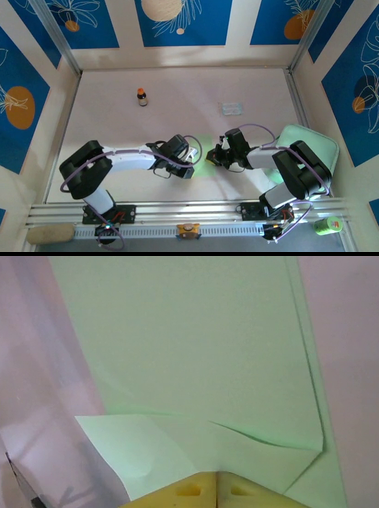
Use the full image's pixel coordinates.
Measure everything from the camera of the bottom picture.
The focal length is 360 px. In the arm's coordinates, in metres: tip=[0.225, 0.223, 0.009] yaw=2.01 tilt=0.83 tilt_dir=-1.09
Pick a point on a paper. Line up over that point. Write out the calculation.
Paper: pixel (177, 306)
Going straight down, the gripper lands at: (217, 490)
Gap right in the picture ≈ -0.012 m
Gap up in the picture ≈ 0.048 m
Picture right, in the arm's axes = (cos(yaw), sin(yaw)) = (cos(2.01), sin(2.01)) = (-0.425, 0.905)
Picture up, in the arm's axes = (-sin(yaw), cos(yaw)) = (-0.905, -0.425)
Move = gap right × picture right + gap up × picture up = -0.012 × (-0.425, 0.905) + 0.048 × (-0.905, -0.425) = (-0.038, -0.031) m
Target = tip + move = (0.225, 0.223) + (-0.038, -0.031) = (0.187, 0.192) m
Length of the move = √((-0.038)² + (-0.031)²) = 0.049 m
Lined up already (within 0.02 m)? 0.049 ≥ 0.02, so no
